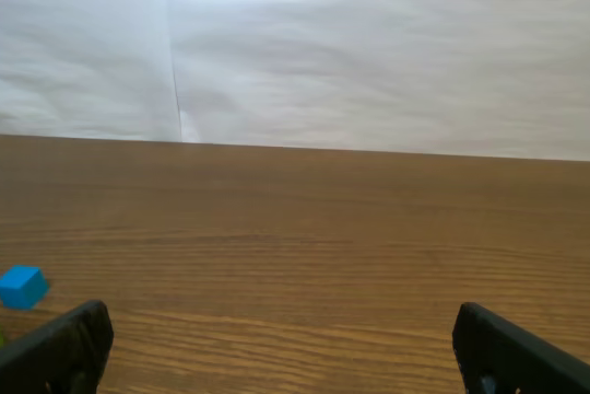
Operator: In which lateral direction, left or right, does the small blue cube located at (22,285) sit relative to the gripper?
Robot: left
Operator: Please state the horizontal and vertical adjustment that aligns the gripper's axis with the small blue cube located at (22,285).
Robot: Left 228 millimetres / down 136 millimetres
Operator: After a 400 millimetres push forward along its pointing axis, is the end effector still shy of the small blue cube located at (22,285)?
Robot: No
